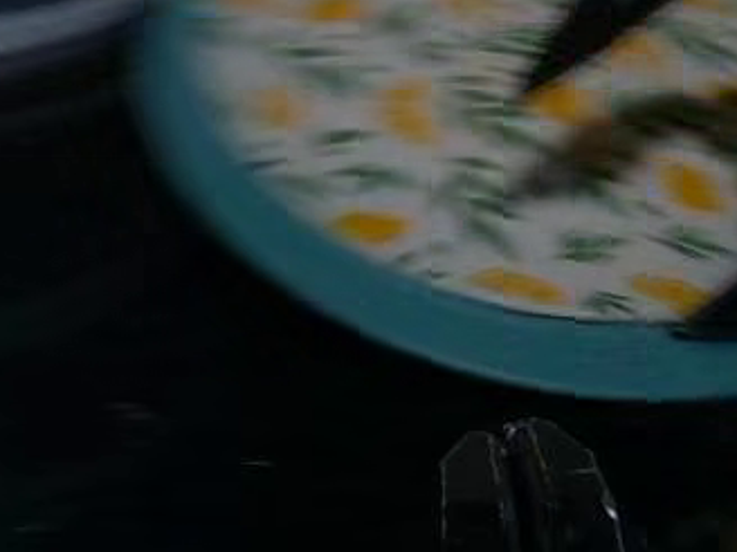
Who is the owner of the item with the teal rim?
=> The owner of the item cannot be determined from the photo.
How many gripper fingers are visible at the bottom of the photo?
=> Two fingers.
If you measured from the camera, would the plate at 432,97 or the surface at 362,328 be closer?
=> The surface at 362,328 is nearer.
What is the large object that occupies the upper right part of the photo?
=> It is a round plate with a teal rim and a white, yellow and green pattern.
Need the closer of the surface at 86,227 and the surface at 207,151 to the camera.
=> That would be the surface at 207,151.
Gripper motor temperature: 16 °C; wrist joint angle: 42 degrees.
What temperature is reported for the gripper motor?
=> The reported gripper motor temperature is 16 °C.
